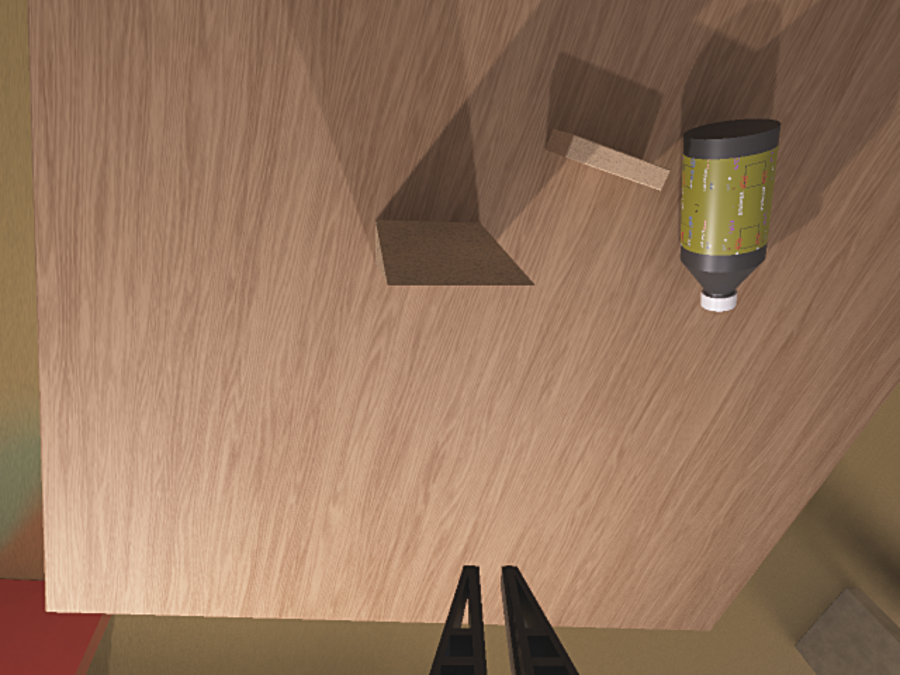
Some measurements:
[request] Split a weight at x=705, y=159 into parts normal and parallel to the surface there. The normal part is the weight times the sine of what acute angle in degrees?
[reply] About 26 deg
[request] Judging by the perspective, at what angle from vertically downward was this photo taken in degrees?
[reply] About 29 deg
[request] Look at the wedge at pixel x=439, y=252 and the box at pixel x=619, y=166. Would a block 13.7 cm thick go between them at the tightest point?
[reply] No
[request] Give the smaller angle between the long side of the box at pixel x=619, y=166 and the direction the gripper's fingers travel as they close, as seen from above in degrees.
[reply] About 18 deg
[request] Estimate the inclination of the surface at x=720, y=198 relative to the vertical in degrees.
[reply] About 48 deg
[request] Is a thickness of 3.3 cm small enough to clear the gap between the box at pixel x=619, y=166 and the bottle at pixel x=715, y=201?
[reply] No
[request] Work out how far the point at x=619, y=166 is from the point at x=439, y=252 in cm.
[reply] About 16.2 cm
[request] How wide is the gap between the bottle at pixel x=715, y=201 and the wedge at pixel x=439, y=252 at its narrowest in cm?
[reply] About 17.3 cm
